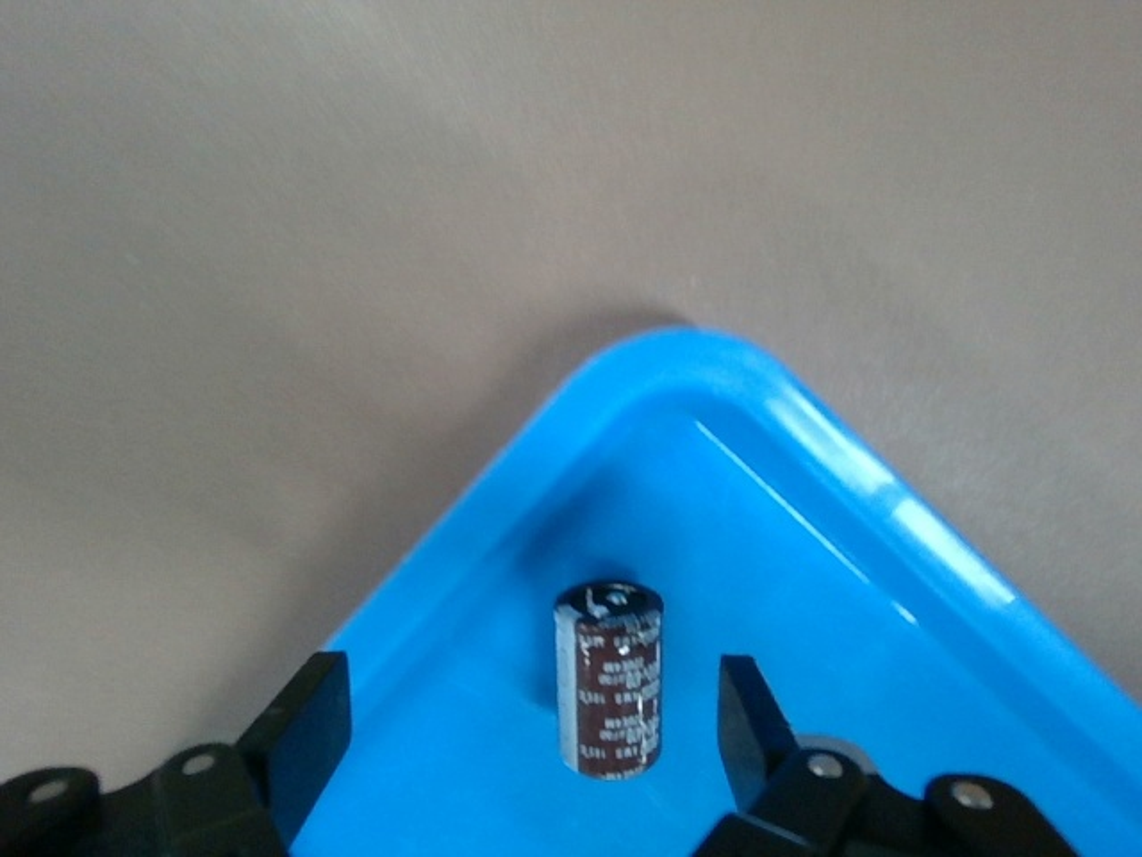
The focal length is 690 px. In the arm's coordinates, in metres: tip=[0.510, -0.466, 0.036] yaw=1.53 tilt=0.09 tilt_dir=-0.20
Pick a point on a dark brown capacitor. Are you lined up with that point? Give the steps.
Dark brown capacitor: at (612, 679)
Where the gripper would land: (544, 620)
Offset right in the picture ≈ 0.019 m
Offset up in the picture ≈ -0.002 m
Picture right, in the arm's axes = (cos(yaw), sin(yaw)) = (cos(1.53), sin(1.53)) = (0.041, 0.999)
Picture up, in the arm's axes = (-sin(yaw), cos(yaw)) = (-0.999, 0.041)
Move = offset right × picture right + offset up × picture up = 0.019 × (0.041, 0.999) + (-0.002) × (-0.999, 0.041) = (0.003, 0.019) m
Target = tip + move = (0.510, -0.466) + (0.003, 0.019) = (0.513, -0.447) m
Length of the move = √(0.003² + 0.019²) = 0.019 m
Lined up (within 0.02 m)? 0.019 < 0.02, so yes
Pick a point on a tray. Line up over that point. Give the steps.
Tray: at (786, 429)
Where the gripper would land: (544, 620)
Offset right in the picture ≈ 0.061 m
Offset up in the picture ≈ 0.063 m
Picture right, in the arm's axes = (cos(yaw), sin(yaw)) = (cos(1.53), sin(1.53)) = (0.041, 0.999)
Picture up, in the arm's axes = (-sin(yaw), cos(yaw)) = (-0.999, 0.041)
Move = offset right × picture right + offset up × picture up = 0.061 × (0.041, 0.999) + 0.063 × (-0.999, 0.041) = (-0.060, 0.064) m
Target = tip + move = (0.510, -0.466) + (-0.060, 0.064) = (0.450, -0.402) m
Length of the move = √((-0.060)² + 0.064²) = 0.088 m
Lined up already (within 0.02 m)? 0.088 ≥ 0.02, so no
